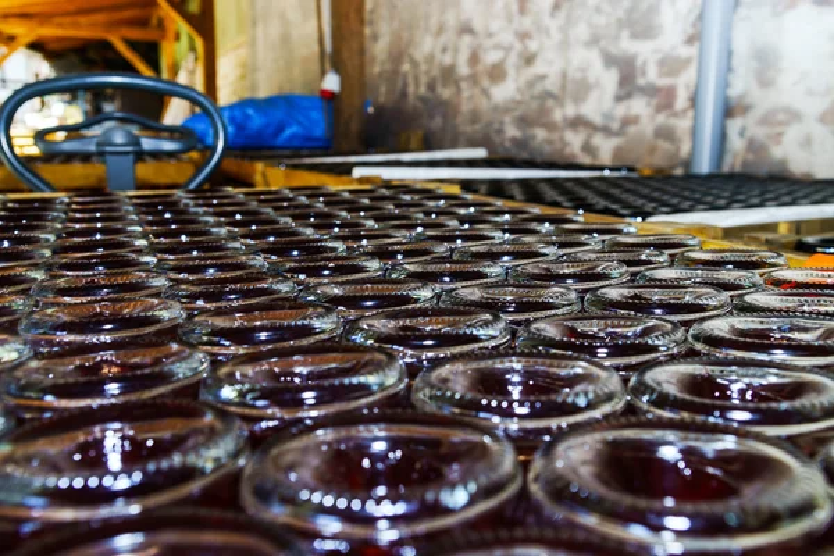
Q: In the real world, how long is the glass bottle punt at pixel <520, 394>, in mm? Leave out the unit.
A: 78
